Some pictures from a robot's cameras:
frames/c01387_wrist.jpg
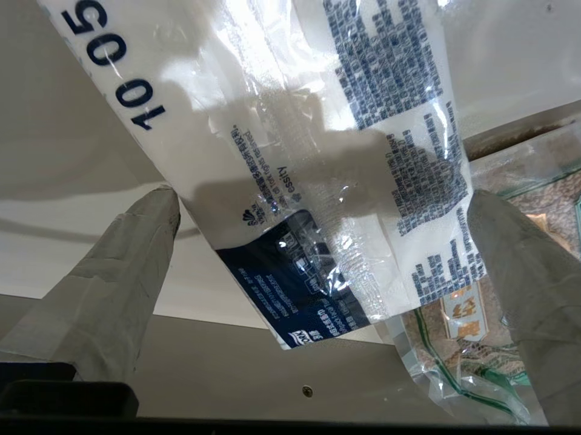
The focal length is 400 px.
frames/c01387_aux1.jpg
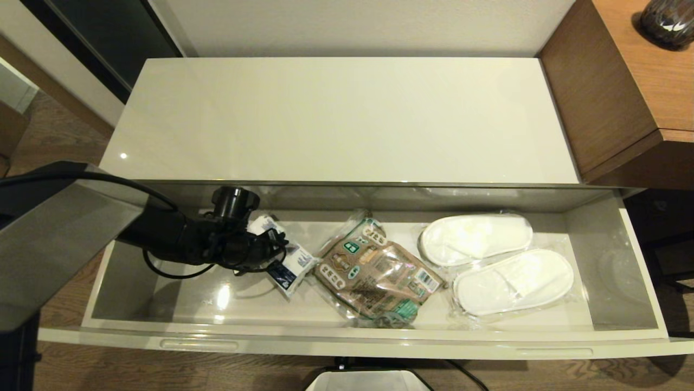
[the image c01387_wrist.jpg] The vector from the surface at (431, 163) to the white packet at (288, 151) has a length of 4.8 cm.
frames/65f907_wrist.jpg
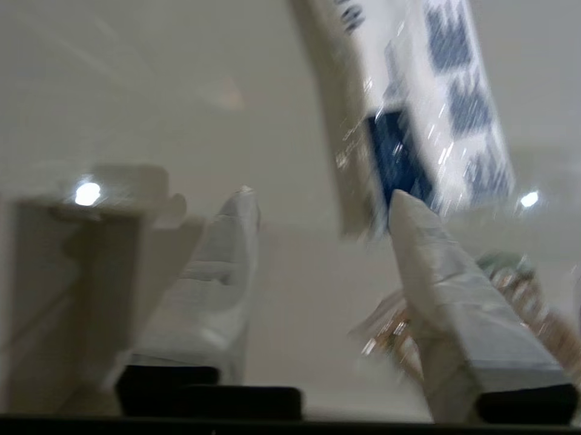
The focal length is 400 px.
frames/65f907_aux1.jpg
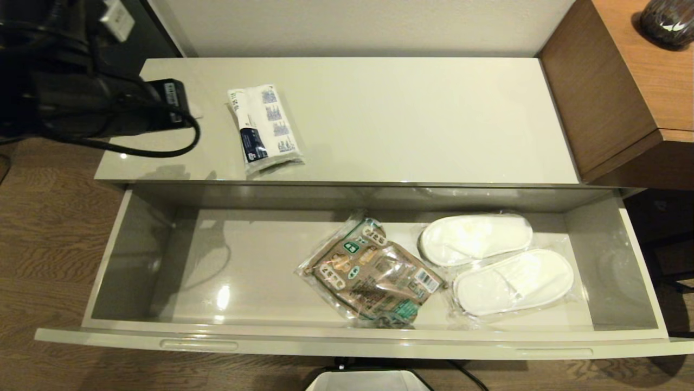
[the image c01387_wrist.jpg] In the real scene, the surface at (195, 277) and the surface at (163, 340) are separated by 4.6 cm, point to point.
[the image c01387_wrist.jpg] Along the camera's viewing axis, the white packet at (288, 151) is 12.0 cm out.
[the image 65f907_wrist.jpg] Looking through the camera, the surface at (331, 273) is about 50.8 cm away.
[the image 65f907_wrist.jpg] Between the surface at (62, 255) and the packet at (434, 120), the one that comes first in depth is the packet at (434, 120).
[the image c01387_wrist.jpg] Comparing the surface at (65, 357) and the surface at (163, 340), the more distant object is the surface at (163, 340).
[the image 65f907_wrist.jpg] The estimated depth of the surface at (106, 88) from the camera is 26.3 cm.
